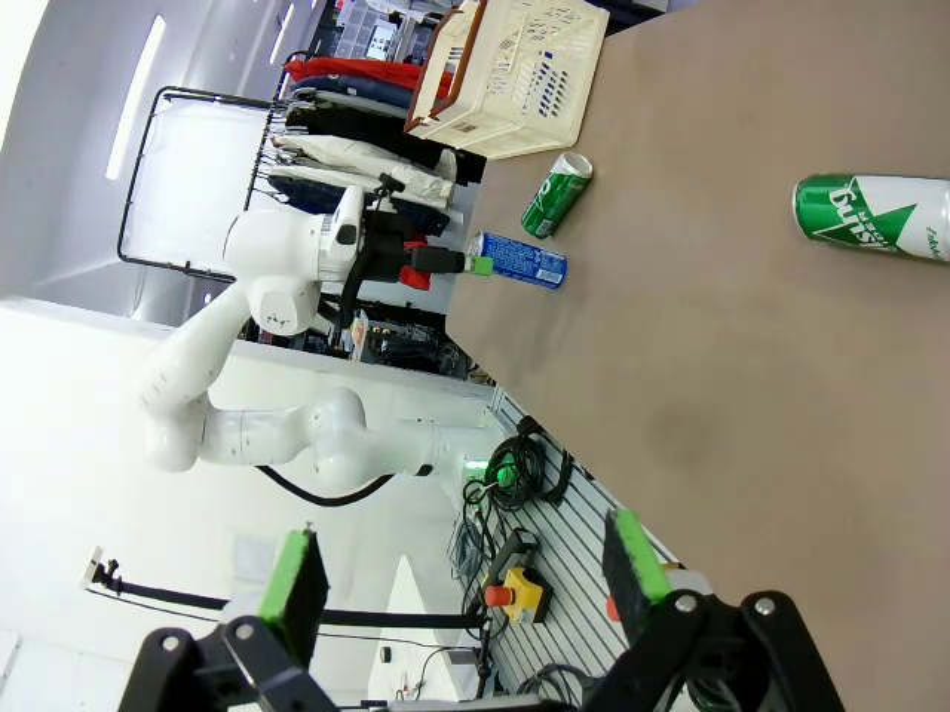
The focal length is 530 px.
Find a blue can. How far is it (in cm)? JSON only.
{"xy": [526, 263], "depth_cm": 70.9}
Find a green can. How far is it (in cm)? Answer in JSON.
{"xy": [572, 171], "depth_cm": 68.8}
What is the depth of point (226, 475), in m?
2.023
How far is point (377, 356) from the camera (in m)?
3.921
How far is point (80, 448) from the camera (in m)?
1.765
